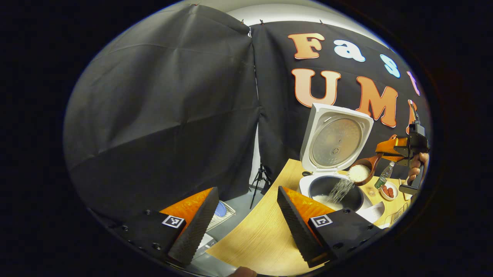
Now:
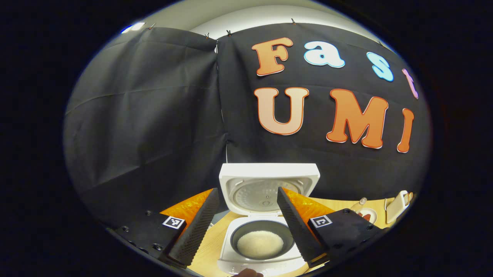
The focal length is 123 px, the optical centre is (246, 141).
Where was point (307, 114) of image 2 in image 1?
[339, 93]
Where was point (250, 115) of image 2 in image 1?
[284, 92]
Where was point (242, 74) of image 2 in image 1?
[278, 57]
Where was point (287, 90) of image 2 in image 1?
[323, 72]
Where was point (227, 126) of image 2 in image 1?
[260, 102]
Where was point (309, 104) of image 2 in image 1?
[340, 85]
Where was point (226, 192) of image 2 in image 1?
[312, 132]
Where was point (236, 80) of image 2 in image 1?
[272, 60]
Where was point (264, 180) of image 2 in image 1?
[343, 118]
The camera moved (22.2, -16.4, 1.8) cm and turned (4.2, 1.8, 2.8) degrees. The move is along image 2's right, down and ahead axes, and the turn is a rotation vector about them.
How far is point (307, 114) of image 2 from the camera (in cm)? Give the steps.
In image 1: (339, 93)
Lens distortion: too large to triangulate
Depth by eye ≈ 56.3 cm
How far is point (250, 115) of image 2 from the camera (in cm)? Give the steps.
In image 1: (284, 92)
Lens distortion: too large to triangulate
Depth by eye ≈ 84.3 cm
